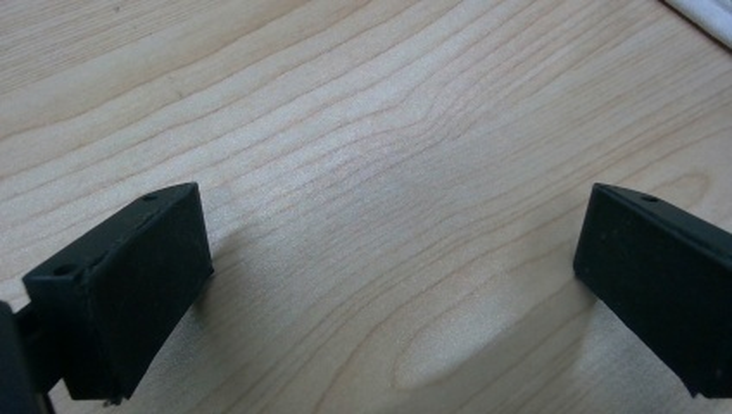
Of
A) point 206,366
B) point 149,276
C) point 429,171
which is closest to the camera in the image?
point 149,276

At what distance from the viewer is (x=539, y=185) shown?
0.109 meters

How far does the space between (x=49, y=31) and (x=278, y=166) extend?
0.313 ft

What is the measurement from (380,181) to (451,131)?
28mm

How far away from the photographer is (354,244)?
10.1cm

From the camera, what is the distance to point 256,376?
0.089 meters

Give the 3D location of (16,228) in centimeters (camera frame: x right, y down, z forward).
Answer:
(-9.4, 0.6, 10.0)

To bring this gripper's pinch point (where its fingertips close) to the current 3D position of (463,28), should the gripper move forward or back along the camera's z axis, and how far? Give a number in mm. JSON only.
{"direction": "forward", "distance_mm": 18}

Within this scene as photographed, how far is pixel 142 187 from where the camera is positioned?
0.347ft

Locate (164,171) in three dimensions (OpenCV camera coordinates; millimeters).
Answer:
(-58, -10, 108)

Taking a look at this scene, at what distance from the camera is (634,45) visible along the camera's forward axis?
0.420 feet

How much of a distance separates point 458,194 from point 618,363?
0.188ft

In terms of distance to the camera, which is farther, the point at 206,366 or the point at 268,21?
the point at 268,21

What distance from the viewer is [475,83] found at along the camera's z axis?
121 millimetres

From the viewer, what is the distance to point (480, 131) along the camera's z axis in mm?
115

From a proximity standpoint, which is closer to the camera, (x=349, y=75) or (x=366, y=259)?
(x=366, y=259)

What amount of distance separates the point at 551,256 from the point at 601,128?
0.047 metres

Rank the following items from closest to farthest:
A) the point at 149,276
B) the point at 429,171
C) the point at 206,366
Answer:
1. the point at 149,276
2. the point at 206,366
3. the point at 429,171

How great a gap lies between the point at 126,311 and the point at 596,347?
0.103 m

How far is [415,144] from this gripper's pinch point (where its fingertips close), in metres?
0.022

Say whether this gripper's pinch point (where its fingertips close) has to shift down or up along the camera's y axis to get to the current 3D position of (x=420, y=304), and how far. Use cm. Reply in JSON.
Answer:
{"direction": "down", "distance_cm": 2.3}

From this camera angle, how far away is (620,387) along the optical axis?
3.50 inches

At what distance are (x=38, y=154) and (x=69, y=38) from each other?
44 millimetres

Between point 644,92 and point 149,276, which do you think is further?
point 644,92

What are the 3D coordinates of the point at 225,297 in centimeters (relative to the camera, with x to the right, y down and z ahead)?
(-3.6, 2.3, 9.6)

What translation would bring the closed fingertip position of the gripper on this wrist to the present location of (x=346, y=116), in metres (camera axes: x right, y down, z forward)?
(-0.016, -0.030, 0.004)

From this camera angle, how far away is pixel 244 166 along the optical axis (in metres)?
0.109
